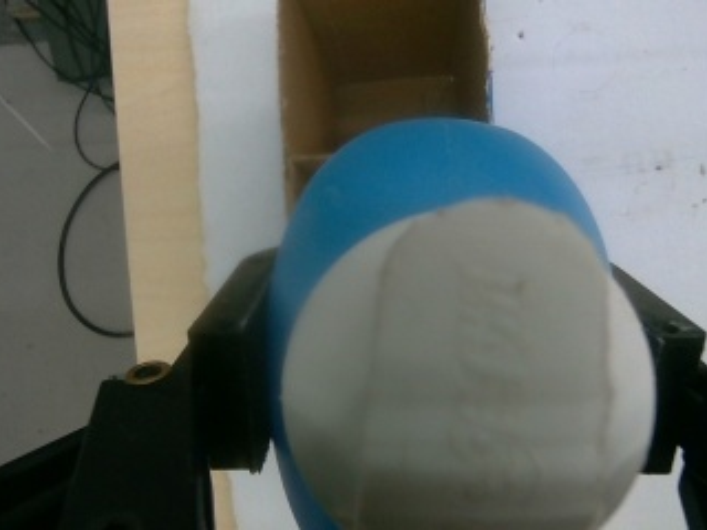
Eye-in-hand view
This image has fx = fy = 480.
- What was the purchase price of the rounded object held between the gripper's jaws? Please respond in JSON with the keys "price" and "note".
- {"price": null, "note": "The price cannot be determined from the photo."}
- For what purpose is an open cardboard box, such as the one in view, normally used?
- Storing or transporting items.
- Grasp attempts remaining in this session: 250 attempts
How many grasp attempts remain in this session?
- 250 attempts
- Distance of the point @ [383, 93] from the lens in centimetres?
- Depth: 38.7 cm.
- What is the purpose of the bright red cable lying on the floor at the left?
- The cable is black, not red.
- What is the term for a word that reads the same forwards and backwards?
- Such a word is called a palindrome.
